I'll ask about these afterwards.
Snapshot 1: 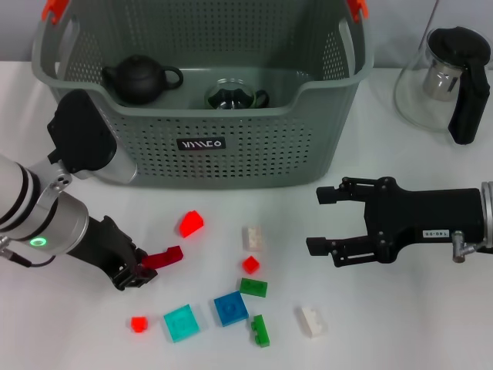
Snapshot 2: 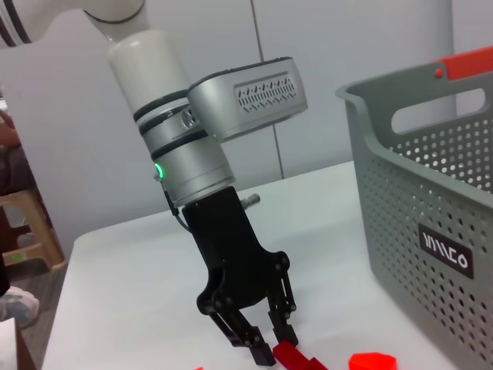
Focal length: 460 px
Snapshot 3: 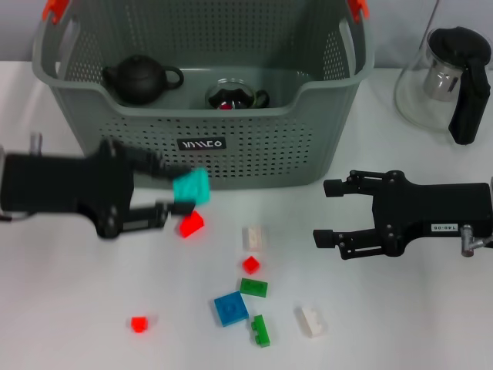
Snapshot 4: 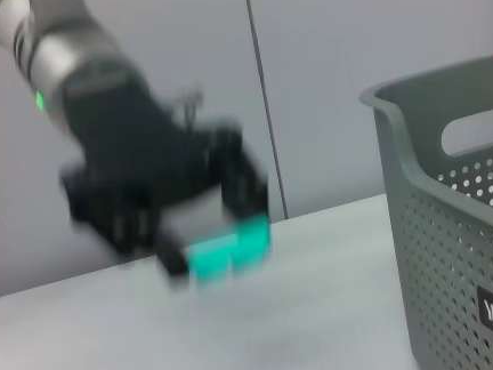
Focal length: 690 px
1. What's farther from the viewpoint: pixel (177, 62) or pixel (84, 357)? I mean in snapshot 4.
Of pixel (177, 62) and pixel (84, 357), the one with the larger depth is pixel (177, 62).
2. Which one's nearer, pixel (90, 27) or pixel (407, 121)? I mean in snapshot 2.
For pixel (90, 27) versus pixel (407, 121), closer to the camera is pixel (90, 27).
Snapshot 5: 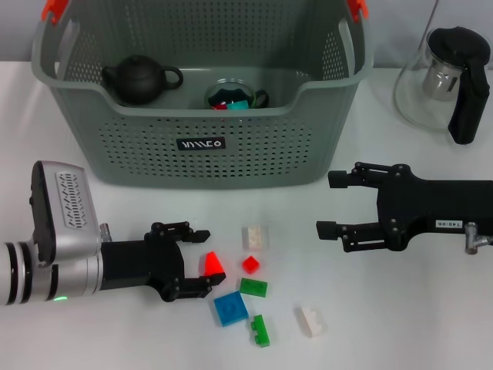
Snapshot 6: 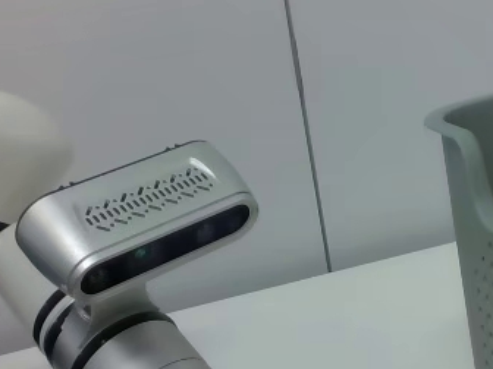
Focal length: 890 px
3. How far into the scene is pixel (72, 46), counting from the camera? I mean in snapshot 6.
The image puts pixel (72, 46) at a depth of 30.2 inches.
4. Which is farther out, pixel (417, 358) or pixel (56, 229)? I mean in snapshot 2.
Between pixel (417, 358) and pixel (56, 229), the object deeper in the scene is pixel (56, 229).
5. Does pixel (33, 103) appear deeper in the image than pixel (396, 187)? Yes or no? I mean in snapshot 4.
yes
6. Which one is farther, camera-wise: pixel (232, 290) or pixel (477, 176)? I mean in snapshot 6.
Seen from the camera, of pixel (232, 290) and pixel (477, 176) the further one is pixel (232, 290).
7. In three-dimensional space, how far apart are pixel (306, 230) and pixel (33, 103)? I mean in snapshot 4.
From pixel (306, 230) to pixel (33, 103) it is 12.5 inches.
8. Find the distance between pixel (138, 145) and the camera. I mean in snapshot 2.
The distance from the camera to pixel (138, 145) is 29.5 inches.
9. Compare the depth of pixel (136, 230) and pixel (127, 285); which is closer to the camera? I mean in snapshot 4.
Depth-wise, of pixel (136, 230) and pixel (127, 285), the nearer is pixel (136, 230).
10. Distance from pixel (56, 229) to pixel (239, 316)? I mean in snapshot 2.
The distance from pixel (239, 316) to pixel (56, 229) is 20.2 inches.
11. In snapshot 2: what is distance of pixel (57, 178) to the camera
The depth at pixel (57, 178) is 29.5 inches.
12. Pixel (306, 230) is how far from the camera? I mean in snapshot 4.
Pixel (306, 230) is at a depth of 29.9 inches.
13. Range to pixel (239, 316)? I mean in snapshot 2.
The camera's distance to pixel (239, 316) comes out to 14.7 inches.
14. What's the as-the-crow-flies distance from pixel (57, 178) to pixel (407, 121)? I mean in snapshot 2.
Pixel (57, 178) and pixel (407, 121) are 23.6 inches apart.
